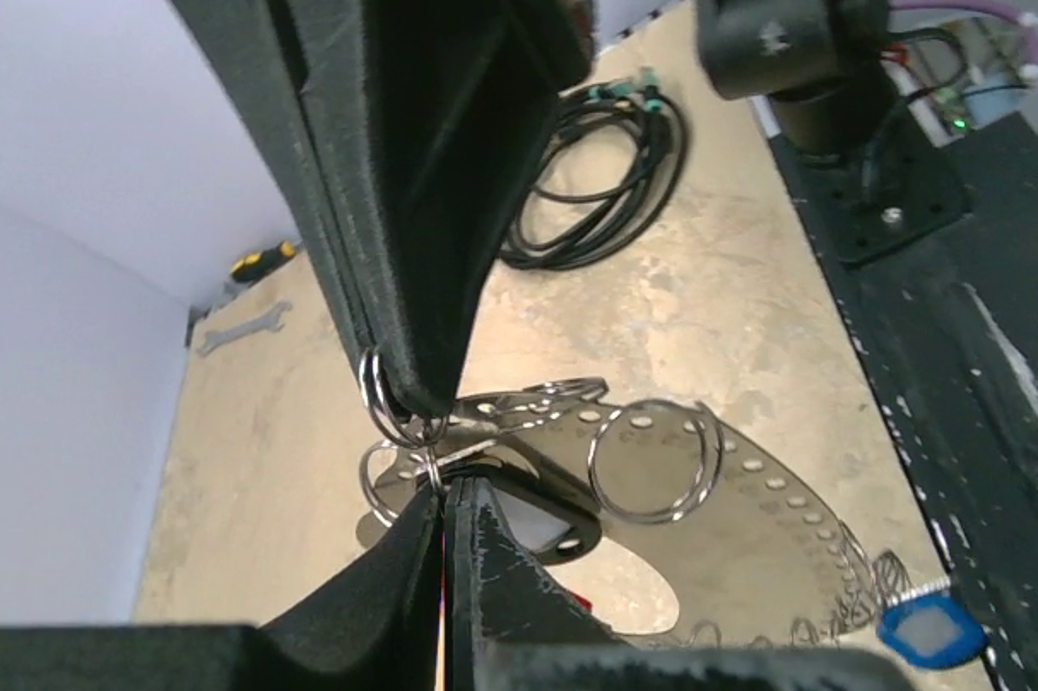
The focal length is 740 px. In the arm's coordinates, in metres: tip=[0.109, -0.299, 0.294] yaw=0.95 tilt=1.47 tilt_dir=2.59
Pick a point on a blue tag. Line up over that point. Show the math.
Blue tag: at (931, 630)
Where the gripper would land: (548, 539)
Error right in the image ≈ 0.039 m
Error up in the image ≈ 0.024 m, after correcting for the viewing angle (in raw pixels, the point is below the landing spot)
Image right, in the arm's axes = (cos(yaw), sin(yaw)) = (cos(0.95), sin(0.95)) = (0.582, 0.813)
Image up, in the arm's axes = (-sin(yaw), cos(yaw)) = (-0.813, 0.582)
Move = error right · image right + error up · image up = 0.039 · (0.582, 0.813) + 0.024 · (-0.813, 0.582) = (0.003, 0.046) m
New position = tip + move = (0.109, -0.299) + (0.003, 0.046) = (0.112, -0.253) m
Length of the move = √(0.003² + 0.046²) = 0.046 m
Lined up already (within 0.02 m)? 0.046 ≥ 0.02, so no
